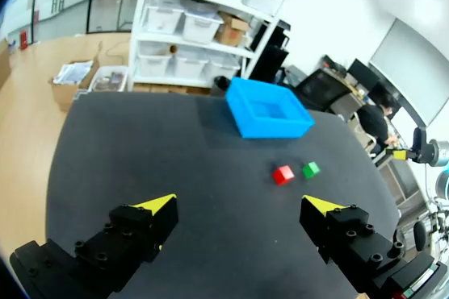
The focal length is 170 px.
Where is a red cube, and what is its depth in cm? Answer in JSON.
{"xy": [283, 175], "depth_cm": 34.5}
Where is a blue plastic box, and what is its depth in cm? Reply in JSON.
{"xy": [266, 110], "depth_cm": 53.9}
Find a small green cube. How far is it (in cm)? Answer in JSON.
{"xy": [311, 169], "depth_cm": 39.8}
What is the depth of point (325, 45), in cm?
211.8
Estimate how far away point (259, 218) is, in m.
0.28
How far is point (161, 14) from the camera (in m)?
0.95
